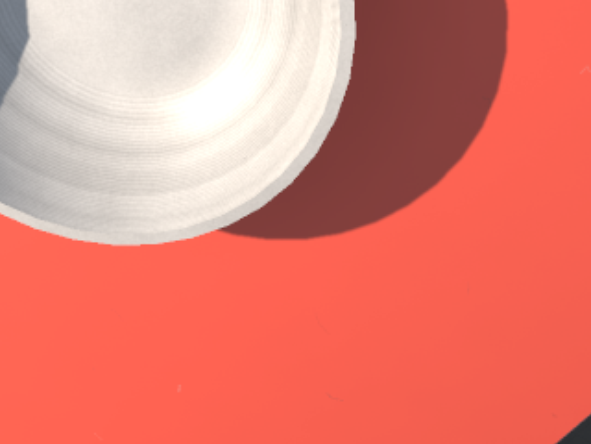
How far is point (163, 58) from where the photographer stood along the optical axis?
0.22 metres

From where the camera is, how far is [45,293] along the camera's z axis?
264 millimetres

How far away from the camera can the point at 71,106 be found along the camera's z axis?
222 mm

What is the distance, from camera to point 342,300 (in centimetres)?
25.5

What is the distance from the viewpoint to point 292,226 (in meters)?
0.24
